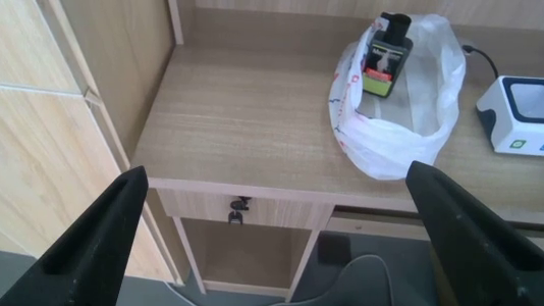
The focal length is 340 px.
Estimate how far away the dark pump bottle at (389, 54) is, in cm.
51.9
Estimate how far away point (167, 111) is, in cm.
58.2
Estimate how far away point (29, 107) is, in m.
0.475
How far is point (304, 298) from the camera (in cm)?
112.6
